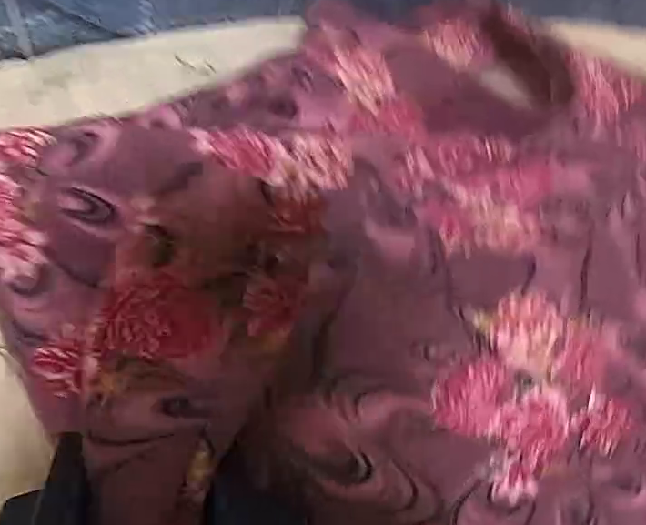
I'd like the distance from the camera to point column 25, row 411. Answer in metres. 0.123 metres
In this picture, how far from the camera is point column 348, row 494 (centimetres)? 12.1 centimetres
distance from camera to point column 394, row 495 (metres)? 0.124 metres
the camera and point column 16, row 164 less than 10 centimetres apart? Nope
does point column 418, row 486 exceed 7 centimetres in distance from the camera Yep
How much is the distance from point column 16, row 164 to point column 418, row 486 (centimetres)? 14.7 centimetres
